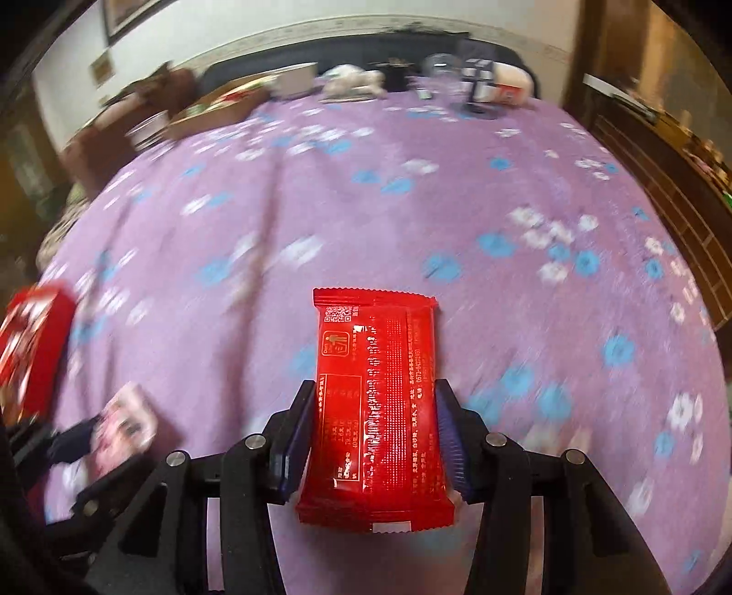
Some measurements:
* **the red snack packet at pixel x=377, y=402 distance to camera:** 10.5 centimeters
